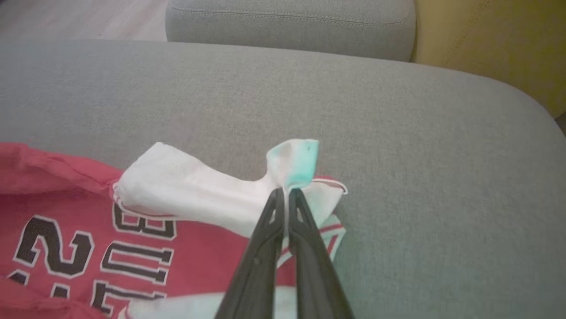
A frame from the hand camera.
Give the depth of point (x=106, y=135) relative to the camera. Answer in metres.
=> The camera is 0.24 metres from point (x=106, y=135).
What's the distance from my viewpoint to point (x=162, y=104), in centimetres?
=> Looks like 26 centimetres.
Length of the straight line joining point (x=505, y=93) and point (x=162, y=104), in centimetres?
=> About 45 centimetres apart.
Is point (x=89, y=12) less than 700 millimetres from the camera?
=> No
